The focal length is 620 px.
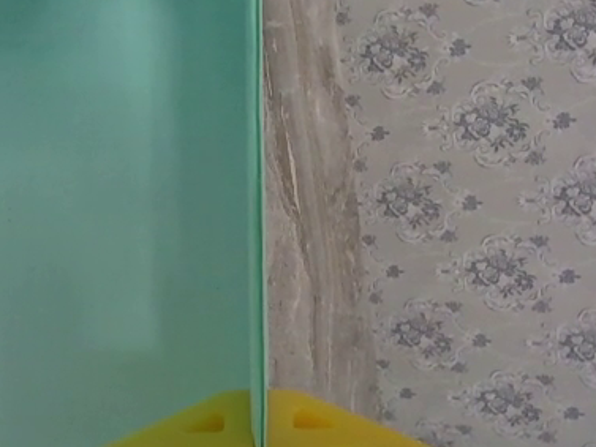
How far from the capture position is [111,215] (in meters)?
0.127

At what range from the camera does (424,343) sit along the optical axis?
0.533 meters

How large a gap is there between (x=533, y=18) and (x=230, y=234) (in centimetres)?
36.9

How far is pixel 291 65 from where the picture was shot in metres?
0.369

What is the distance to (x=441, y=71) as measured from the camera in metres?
0.452

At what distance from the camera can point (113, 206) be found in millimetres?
127

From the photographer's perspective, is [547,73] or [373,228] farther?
[373,228]

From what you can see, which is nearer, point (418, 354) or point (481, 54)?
point (481, 54)

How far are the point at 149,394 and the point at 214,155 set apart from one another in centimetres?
5.0

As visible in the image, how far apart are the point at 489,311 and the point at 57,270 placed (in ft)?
1.407

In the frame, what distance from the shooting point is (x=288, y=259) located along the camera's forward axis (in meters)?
0.364

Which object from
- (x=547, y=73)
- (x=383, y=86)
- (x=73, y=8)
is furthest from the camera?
(x=383, y=86)

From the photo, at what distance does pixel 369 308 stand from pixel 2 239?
1.315 feet

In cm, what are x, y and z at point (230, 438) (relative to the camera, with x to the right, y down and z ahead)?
(-0.9, 2.7, 7.7)

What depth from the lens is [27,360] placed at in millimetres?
126

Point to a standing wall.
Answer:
[253,283]

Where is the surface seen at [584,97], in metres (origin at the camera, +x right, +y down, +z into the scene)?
(0.192, -0.085, 0.424)

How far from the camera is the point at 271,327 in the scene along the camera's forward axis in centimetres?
35.4
